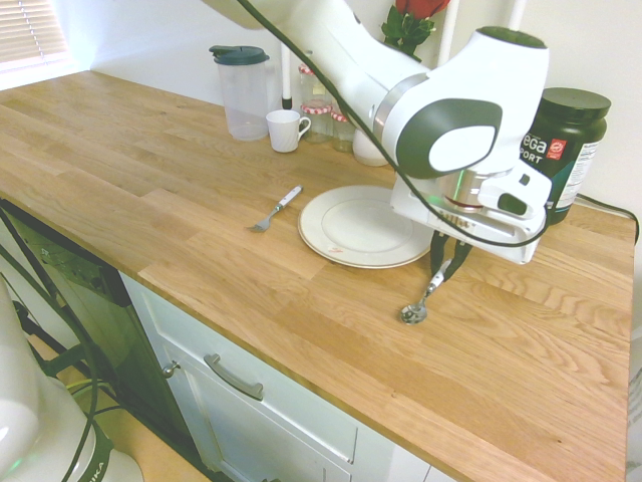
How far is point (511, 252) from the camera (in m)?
0.49
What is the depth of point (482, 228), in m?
0.49
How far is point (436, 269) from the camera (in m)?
0.60
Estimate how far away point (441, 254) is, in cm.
57.2
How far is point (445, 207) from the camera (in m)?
0.52
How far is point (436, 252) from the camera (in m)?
0.58
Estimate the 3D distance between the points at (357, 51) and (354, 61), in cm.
1.0
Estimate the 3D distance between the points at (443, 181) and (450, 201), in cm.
3.3
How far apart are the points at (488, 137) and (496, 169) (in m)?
0.07
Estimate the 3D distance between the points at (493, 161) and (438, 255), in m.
0.19
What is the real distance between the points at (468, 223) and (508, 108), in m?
0.17
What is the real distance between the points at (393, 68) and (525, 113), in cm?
13.7
